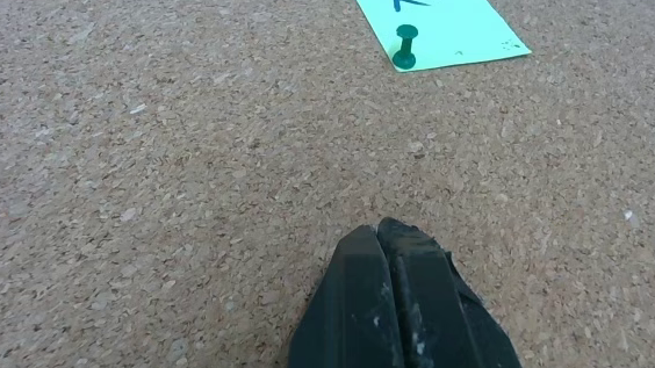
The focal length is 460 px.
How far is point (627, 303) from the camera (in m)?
0.104
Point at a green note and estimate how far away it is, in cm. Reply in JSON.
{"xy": [429, 8], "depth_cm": 17.1}
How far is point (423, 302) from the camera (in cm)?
6.8
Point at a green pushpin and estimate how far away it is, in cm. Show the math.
Location: (404, 47)
Edges: (402, 69), (406, 25)
Size in the image = √((406 - 402)² + (69 - 25)²) = 44 px
Actual size ≈ 1.3 cm
Depth = focal length · actual size / size in the image = 460 · 1.3 / 44 = 13.6 cm
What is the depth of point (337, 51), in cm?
14.9
